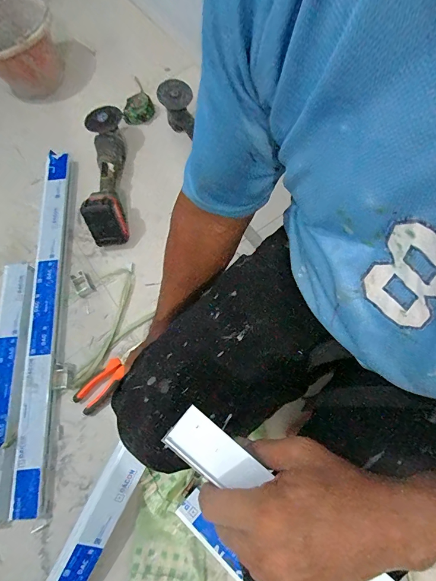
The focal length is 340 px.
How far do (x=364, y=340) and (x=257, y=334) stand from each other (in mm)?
124

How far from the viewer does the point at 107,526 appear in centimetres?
60.1

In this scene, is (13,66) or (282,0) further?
(13,66)

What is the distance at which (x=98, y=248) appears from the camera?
920 mm

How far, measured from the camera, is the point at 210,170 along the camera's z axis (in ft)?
1.268

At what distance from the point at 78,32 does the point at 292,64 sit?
3.887 ft

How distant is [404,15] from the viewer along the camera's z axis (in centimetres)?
16.0

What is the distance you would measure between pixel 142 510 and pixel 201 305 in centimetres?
50.4

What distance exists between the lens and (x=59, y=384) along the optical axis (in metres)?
0.777

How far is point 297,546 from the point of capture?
0.198 m

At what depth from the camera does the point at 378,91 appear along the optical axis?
0.607ft

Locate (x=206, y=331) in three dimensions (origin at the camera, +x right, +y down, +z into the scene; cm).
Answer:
(-1.2, 4.9, 38.7)

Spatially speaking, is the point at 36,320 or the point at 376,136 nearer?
the point at 376,136

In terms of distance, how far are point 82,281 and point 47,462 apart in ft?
1.368

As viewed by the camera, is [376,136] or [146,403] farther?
[146,403]

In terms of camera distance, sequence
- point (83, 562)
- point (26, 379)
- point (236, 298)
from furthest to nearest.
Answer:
1. point (26, 379)
2. point (83, 562)
3. point (236, 298)

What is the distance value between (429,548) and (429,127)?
0.250m

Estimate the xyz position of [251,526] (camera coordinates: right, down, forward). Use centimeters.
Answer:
(2.3, 15.9, 21.1)

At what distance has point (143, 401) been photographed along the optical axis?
14.41 inches

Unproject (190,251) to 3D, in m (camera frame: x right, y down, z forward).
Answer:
(-0.038, -0.052, 0.494)

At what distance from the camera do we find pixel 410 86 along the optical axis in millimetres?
171

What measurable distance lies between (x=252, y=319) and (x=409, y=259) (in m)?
0.188

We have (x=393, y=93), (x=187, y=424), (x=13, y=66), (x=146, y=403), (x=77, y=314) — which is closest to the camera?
(x=393, y=93)
